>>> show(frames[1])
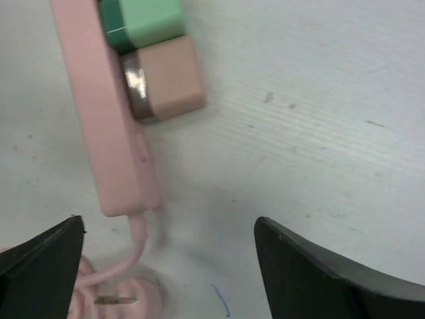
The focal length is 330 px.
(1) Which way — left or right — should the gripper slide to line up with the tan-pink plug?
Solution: left
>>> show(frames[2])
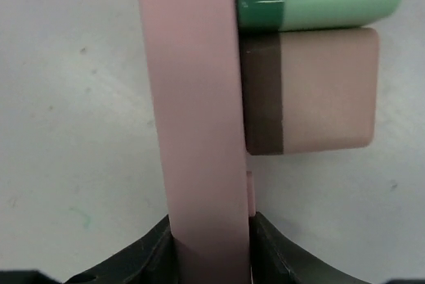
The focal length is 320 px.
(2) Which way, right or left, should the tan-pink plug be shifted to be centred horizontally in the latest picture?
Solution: left
